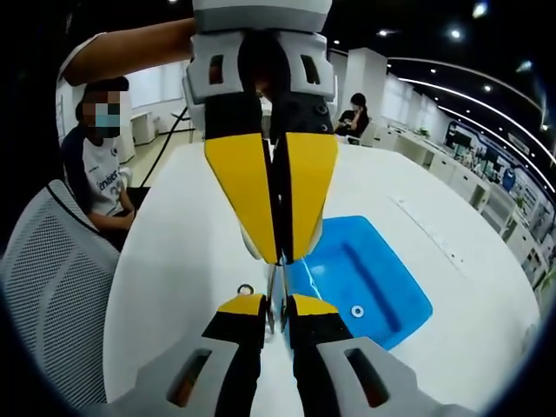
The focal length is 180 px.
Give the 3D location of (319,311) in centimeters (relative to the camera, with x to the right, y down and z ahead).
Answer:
(2.0, 5.0, 8.1)

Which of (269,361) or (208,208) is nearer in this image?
(269,361)

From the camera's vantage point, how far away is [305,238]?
0.066m

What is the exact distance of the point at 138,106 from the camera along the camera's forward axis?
286.6 centimetres

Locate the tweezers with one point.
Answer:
(275, 286)

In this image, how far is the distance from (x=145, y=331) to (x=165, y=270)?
8.7 cm

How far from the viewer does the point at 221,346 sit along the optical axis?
5.2 cm

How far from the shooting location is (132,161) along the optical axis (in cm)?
235.0

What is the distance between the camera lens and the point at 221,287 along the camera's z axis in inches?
7.55

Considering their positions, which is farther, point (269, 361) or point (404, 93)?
point (404, 93)

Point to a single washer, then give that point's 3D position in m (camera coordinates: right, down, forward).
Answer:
[356, 310], at (0.088, 0.113, 0.176)

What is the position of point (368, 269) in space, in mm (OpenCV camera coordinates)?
(120, 78, 220)

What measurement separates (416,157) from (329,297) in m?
3.637

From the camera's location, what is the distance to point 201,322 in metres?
0.152

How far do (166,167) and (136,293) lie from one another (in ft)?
1.277

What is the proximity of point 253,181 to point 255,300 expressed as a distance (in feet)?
0.215

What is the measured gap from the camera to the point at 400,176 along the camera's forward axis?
0.563 meters

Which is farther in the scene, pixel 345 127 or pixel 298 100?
pixel 345 127

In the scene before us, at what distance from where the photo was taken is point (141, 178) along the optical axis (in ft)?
6.170
